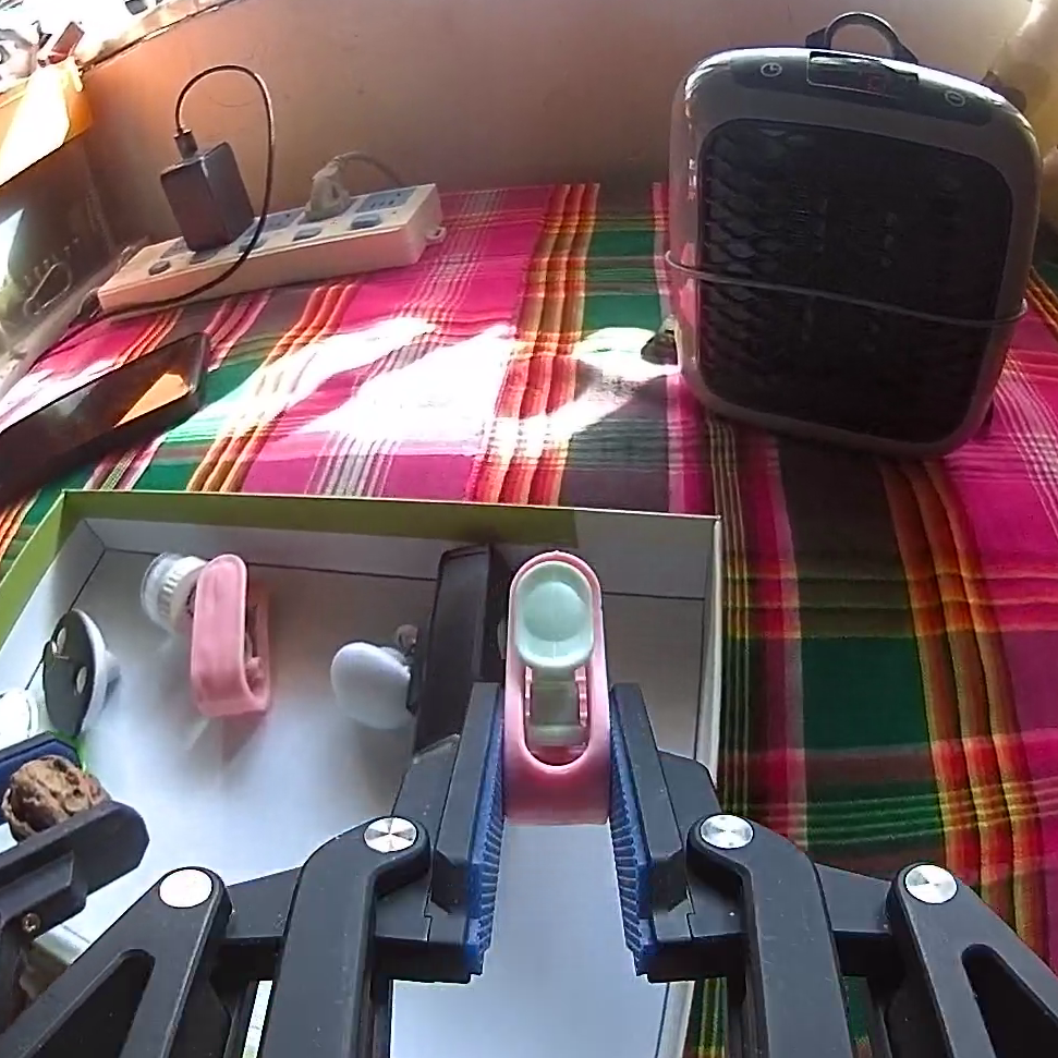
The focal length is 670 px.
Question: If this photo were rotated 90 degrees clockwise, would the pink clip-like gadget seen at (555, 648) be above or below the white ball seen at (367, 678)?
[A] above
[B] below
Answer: [B]

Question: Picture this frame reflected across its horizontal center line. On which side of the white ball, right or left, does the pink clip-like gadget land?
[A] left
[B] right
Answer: [B]

